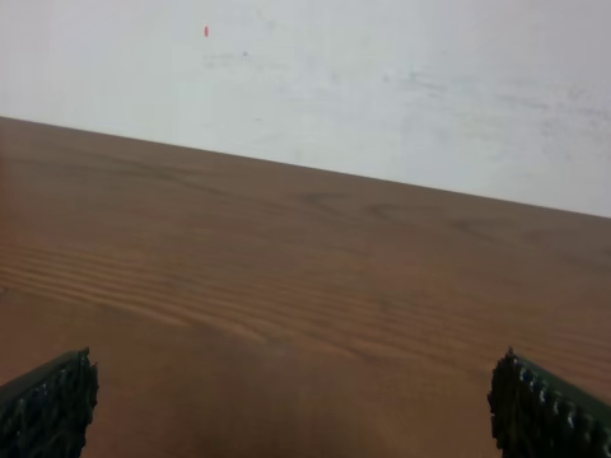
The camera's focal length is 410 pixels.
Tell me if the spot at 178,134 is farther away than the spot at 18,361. yes
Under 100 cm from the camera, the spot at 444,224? yes
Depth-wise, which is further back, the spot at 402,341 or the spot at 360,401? spot at 402,341
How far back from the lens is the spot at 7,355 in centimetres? 27.4
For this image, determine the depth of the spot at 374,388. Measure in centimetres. 29.5
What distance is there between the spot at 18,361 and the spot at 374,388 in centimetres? 24.5
